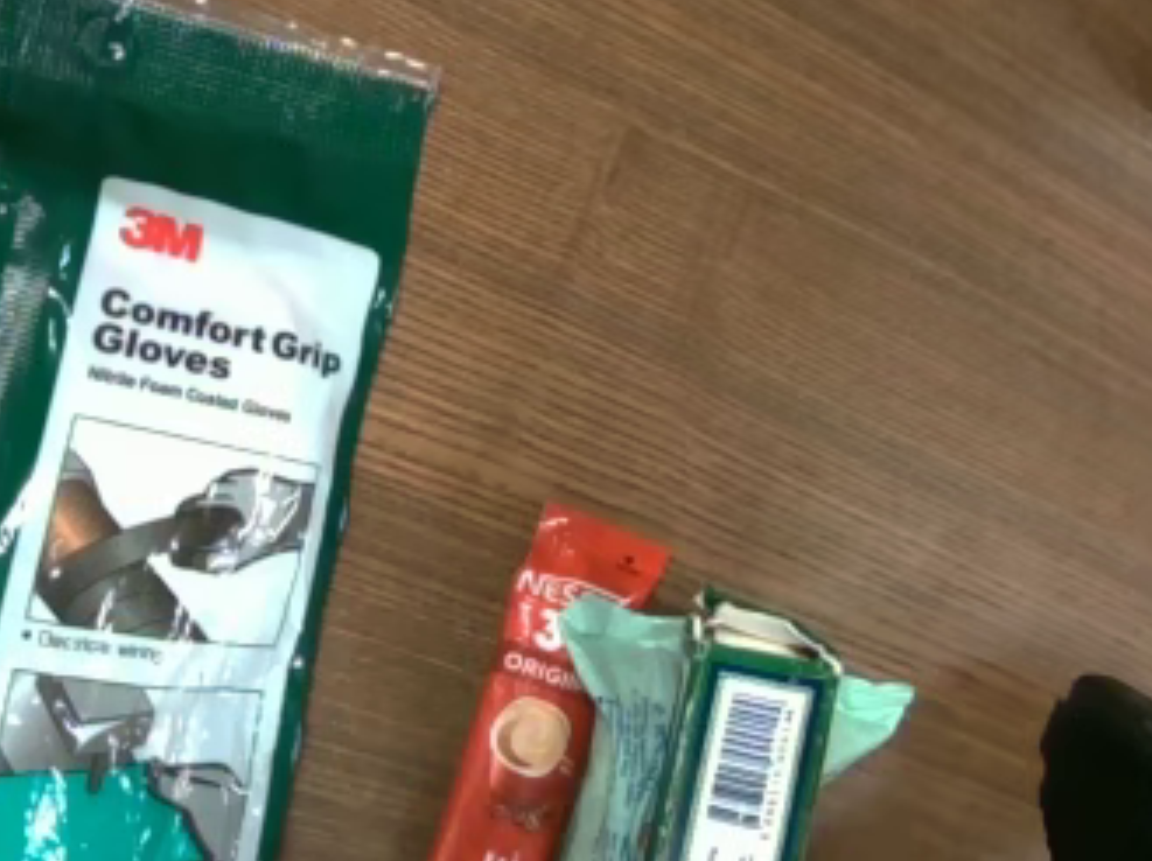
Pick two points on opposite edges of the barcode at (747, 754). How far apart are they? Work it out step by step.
Actual size ≈ 2.3 cm
Edges: (732, 825), (759, 698)
Size in the image = √((759 - 732)² + (825 - 698)²) = 130 px
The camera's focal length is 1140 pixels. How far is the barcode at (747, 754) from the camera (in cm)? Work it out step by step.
Distance from the camera = focal length × actual size / size in the image = 1140 × 2.3 / 130 = 20.2 cm
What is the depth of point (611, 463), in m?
0.269
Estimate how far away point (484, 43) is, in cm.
26.3
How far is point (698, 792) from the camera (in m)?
0.201
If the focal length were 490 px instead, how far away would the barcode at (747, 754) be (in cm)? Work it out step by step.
Distance from the camera = focal length × actual size / size in the image = 490 × 2.3 / 130 = 8.7 cm
